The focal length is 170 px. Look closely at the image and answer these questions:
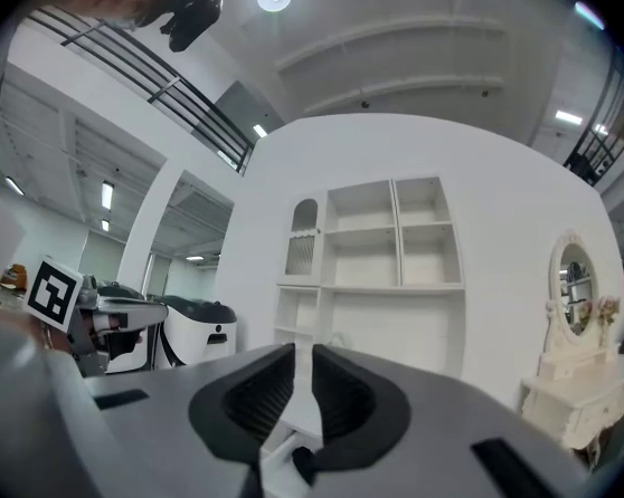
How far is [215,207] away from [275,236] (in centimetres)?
170.0

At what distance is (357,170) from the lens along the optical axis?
1.362 m

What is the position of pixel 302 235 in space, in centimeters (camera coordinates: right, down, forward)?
(-5.8, -8.7, 103.8)

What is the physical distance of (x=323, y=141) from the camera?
172.7 cm

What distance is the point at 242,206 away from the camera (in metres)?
1.963

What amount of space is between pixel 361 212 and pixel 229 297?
141.7cm

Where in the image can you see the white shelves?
[395,255]

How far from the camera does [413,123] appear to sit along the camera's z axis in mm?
1321

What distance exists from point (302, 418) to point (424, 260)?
1041mm

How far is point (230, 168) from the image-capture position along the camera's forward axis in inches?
81.61

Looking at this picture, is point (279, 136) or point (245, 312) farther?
point (279, 136)

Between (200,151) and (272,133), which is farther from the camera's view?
(272,133)

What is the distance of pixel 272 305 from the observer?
4.104 ft

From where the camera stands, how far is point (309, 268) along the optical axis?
0.936 metres

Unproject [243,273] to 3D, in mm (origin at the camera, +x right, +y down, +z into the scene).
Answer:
(-662, 228, 1531)

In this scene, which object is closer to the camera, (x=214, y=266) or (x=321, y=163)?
(x=321, y=163)

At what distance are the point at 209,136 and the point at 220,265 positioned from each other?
193.5 cm

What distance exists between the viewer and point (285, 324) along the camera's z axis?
1005 mm
